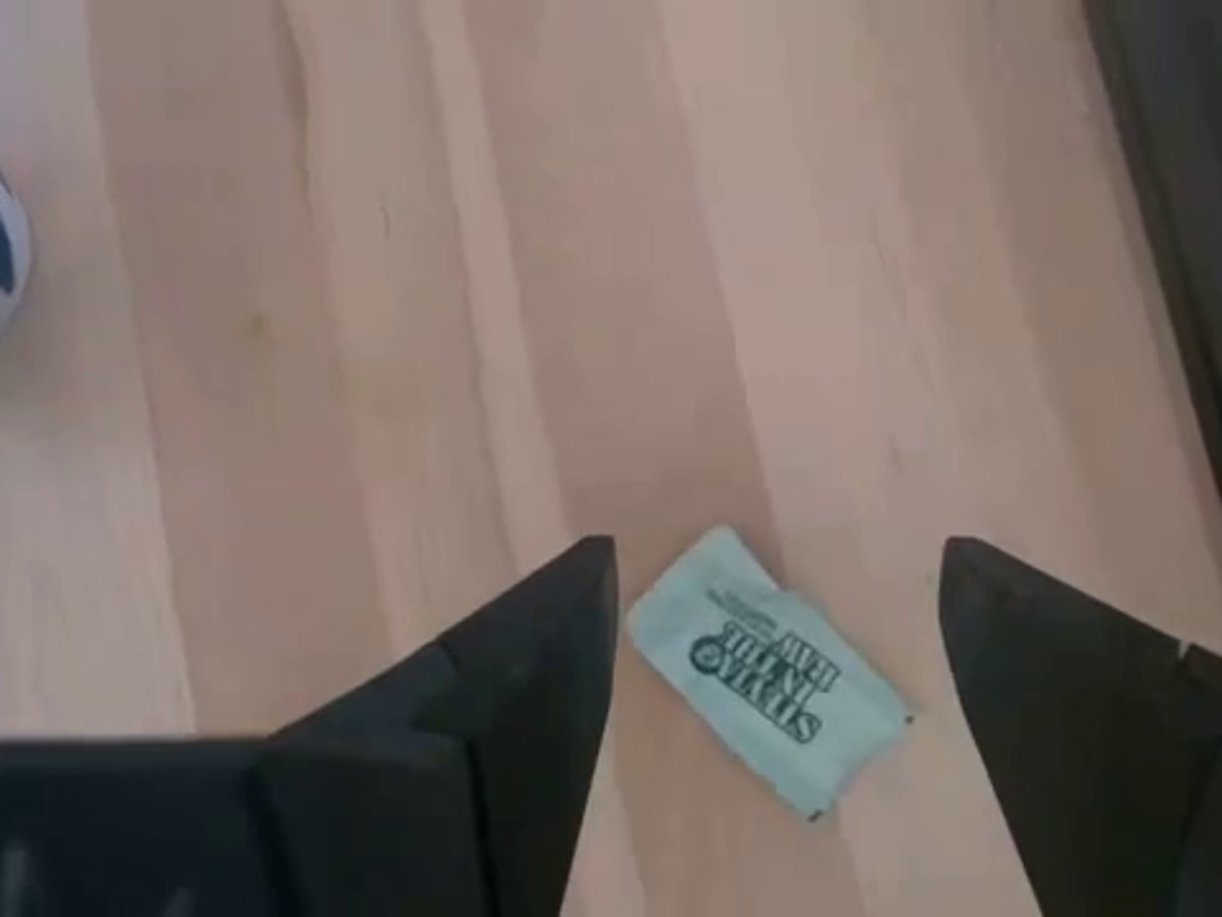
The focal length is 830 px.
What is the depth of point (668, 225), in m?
0.19
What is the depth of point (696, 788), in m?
0.18
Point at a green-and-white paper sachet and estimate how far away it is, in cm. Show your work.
Position in the image: (737, 640)
Opposite edges: (667, 573), (859, 765)
Size in the image = √((859 − 667)² + (765 − 573)²) = 272 px
Actual size ≈ 5.9 cm
Depth = focal length × actual size ÷ size in the image = 830 × 5.9 ÷ 272 = 18.0 cm
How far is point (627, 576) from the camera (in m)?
0.18
